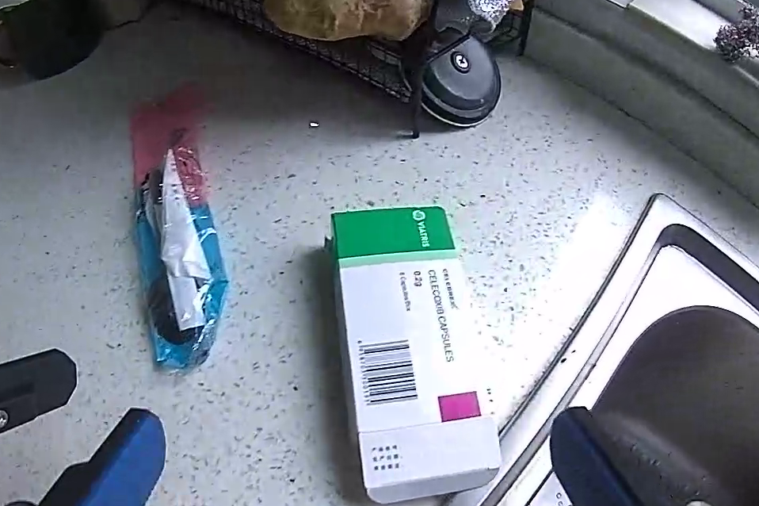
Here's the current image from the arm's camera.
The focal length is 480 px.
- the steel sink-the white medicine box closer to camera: the white medicine box
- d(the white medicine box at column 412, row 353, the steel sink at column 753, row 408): 27.0 cm
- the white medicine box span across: 5.4 cm
